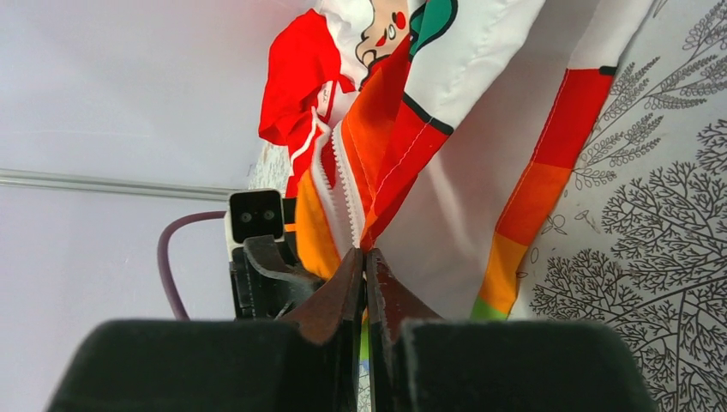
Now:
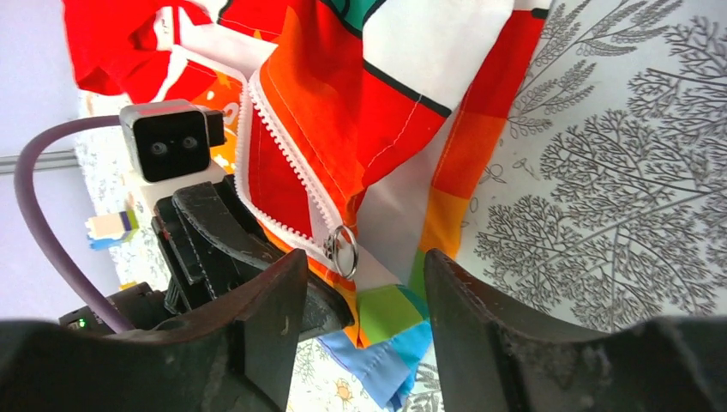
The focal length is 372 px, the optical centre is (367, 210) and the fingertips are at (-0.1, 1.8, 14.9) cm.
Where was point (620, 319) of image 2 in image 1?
[686, 410]
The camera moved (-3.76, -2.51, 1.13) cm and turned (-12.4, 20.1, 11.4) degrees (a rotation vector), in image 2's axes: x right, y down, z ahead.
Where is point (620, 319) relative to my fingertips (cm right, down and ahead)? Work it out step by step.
Same point in image 1: (686, 410)
Lens distortion: small
With the camera's turn undone = (686, 410) rotated by (12.4, -20.1, -11.4) degrees = (511, 250)
Shift in x = 511 − 620 = -109 px
Pixels from centre = 511 − 367 = 144 px
Depth = (focal length × move right − pixels from centre × move ahead) / shift = (372 × (-3.76) − 144 × 1.13) / (-109) = (-1398.72 − 162.72) / (-109) = -1561.44 / (-109) = 14.3 cm
Right of the camera ≈ 9.9 cm
Down from the camera ≈ 4.3 cm
Offset = (right, down, depth) − fingertips = (9.9, 4.3, 14.3) − (-0.1, 1.8, 14.9) = (10.0, 2.5, -0.6) cm
Is that point where the fingertips would close? no
